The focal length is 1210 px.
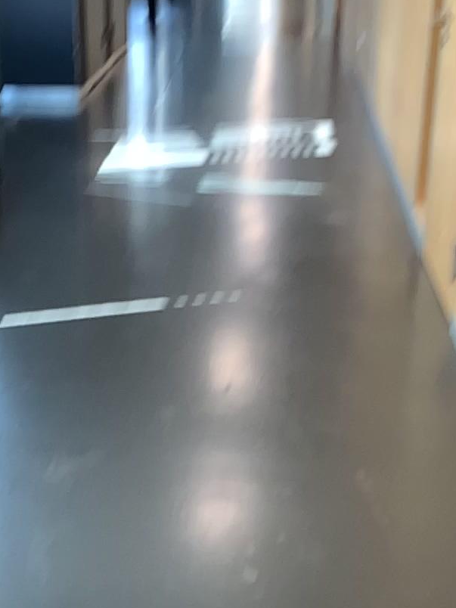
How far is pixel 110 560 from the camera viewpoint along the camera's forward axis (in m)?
2.99

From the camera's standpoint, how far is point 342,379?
4191 millimetres

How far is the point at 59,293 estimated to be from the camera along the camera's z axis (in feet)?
16.3

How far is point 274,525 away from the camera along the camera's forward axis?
10.4 feet

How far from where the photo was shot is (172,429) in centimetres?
375

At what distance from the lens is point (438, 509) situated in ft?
10.9
